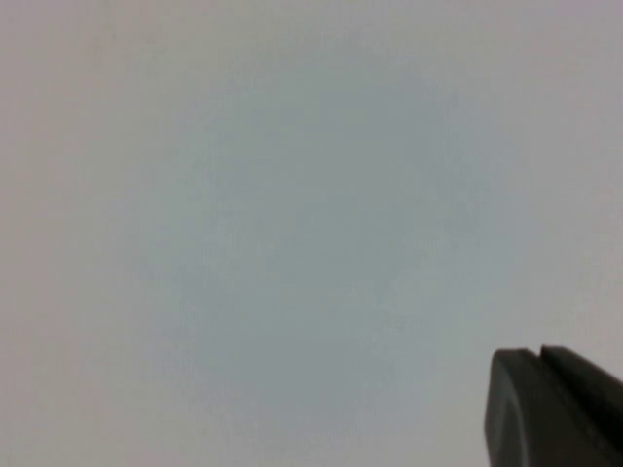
What's the distance from my viewpoint to the point at 60,150 in millimetres?
Roughly 522 millimetres.
is the point at 101,223 closer than 300 millimetres to the camera
(Y/N)
N
Work out how far the point at 9,124 is from the camera's viewpoint. Measure in millimetres.
That's 514 millimetres.
